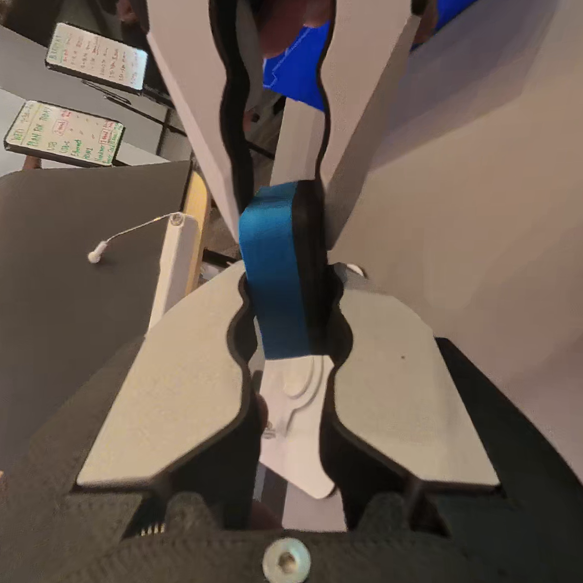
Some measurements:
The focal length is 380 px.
Question: Determine whether the spot at 210,11 is positioned at a distance of less than 6 centimetres from the camera.
(A) Yes
(B) No
Answer: (B)

Question: how far apart the spot at 25,225 and the spot at 167,485
(A) 41.9 centimetres
(B) 91.8 centimetres
Answer: (A)

Question: Please report the distance between the lens and the spot at 167,485.
(A) 3.6 centimetres
(B) 6.2 centimetres
(C) 2.1 centimetres
Answer: (B)

